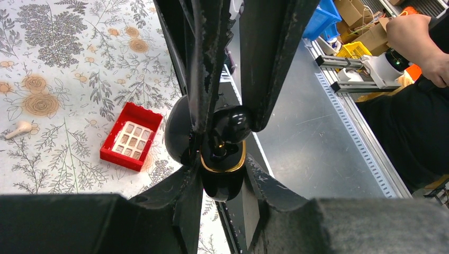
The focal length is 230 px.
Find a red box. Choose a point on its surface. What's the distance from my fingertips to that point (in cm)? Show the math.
Where the fingertips would meet: at (222, 158), depth ≈ 14.9 cm
Red box: at (134, 114), depth ≈ 39.4 cm
Forward = object depth − fingertip depth = 39.4 − 14.9 = 24.5 cm
Right of the fingertips ≈ -15.5 cm
Down from the fingertips ≈ -4.5 cm
Straight-line distance = √(forward² + right² + down²) = √(24.5² + (-15.5)² + (-4.5)²) = 29.3 cm
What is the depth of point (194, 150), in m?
0.107
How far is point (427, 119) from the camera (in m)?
0.758
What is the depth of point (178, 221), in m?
0.064
